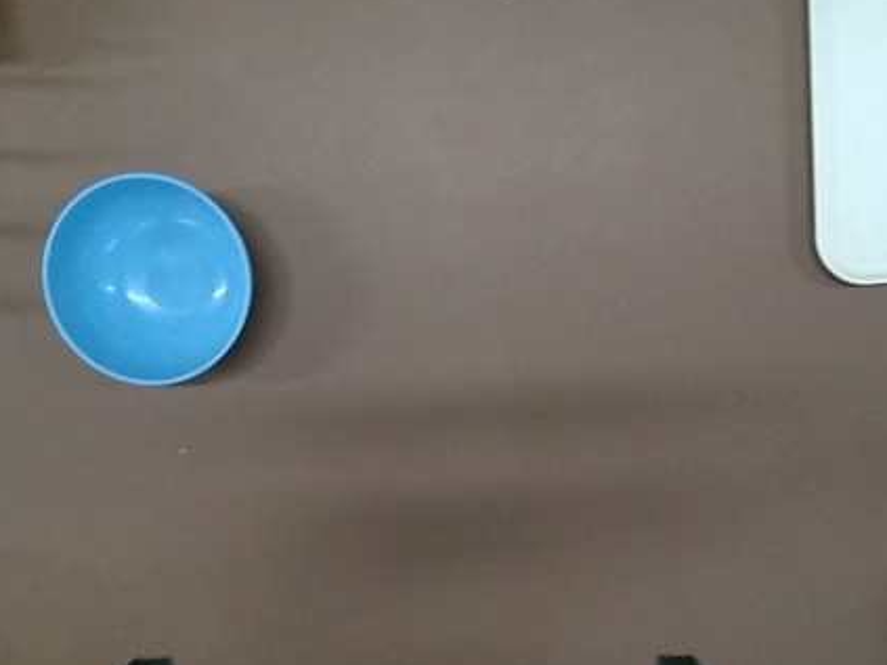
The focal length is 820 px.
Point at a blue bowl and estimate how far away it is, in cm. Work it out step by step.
Location: (149, 277)
Opposite edges: (146, 173), (146, 384)
Apparent size = 384 − 173 = 211 px
True size ≈ 13.7 cm
Depth = focal length × true size ÷ apparent size = 820 × 13.7 ÷ 211 = 53.2 cm
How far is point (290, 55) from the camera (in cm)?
53.9
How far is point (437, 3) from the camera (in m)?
0.531
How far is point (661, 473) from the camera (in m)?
0.569
